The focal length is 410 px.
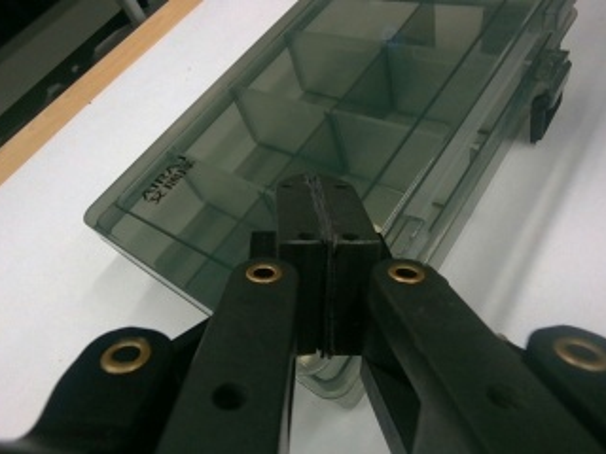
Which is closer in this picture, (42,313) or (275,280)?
(275,280)

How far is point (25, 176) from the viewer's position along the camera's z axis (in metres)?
0.296

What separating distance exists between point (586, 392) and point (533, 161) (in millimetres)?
158

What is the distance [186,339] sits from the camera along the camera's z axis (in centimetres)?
7.0

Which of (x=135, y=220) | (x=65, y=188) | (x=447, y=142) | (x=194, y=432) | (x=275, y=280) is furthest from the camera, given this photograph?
(x=65, y=188)

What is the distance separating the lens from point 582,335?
0.205 ft

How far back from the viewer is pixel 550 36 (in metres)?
0.165

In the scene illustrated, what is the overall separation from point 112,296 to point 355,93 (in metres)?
0.157

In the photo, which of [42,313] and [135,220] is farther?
[42,313]

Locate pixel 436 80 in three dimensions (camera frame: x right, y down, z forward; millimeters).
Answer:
(62, -69, 195)

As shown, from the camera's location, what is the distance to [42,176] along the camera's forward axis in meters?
0.290

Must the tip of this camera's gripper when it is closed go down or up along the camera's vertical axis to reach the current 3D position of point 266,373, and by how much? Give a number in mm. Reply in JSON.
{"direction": "down", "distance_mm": 17}

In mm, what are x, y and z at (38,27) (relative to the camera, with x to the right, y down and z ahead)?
(-942, -713, 1409)

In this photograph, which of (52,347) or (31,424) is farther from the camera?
(52,347)

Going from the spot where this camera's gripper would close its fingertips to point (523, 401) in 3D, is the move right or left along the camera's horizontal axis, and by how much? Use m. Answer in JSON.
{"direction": "right", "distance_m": 0.022}

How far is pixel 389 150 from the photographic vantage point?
0.178 m

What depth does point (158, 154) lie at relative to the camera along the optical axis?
0.638 ft

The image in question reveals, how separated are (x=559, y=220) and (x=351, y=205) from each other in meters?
0.111

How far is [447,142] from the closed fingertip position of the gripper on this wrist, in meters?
0.061

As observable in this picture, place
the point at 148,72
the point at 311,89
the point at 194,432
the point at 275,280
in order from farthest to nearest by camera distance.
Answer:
the point at 148,72 → the point at 311,89 → the point at 275,280 → the point at 194,432

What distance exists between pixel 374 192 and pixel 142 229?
10.7 centimetres

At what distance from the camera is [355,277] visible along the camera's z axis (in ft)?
0.281

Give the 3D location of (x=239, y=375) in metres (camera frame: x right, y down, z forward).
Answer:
(-0.008, 0.019, 0.053)

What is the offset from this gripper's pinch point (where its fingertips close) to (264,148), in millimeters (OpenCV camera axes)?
(-27, -48, 127)

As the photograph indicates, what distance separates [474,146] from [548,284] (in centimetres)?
5.9

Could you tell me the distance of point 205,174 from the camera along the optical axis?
0.182 m

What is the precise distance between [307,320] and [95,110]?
31.0 centimetres
